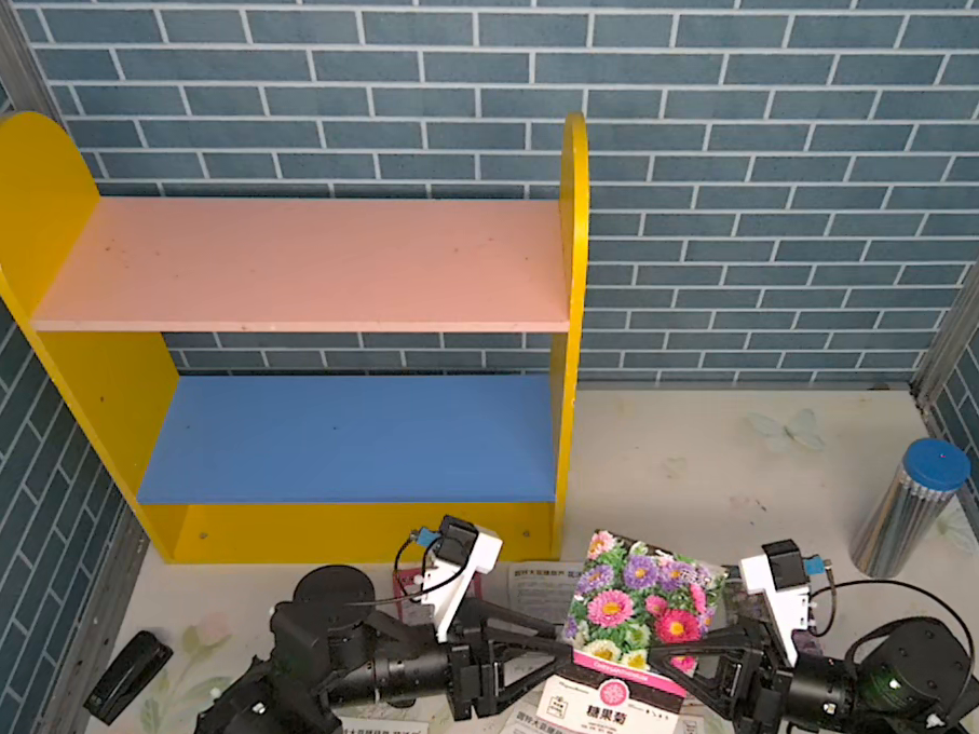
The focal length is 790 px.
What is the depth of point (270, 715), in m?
0.57
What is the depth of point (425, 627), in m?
0.63
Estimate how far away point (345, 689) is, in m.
0.60
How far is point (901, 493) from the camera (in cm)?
91.2
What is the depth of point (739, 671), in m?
0.63
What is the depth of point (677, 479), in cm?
113.0
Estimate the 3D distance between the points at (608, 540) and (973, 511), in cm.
78.0
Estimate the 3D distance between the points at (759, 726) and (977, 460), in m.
0.76
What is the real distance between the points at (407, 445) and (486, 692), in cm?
40.5
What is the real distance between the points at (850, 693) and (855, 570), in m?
0.45
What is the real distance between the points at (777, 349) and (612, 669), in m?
0.73
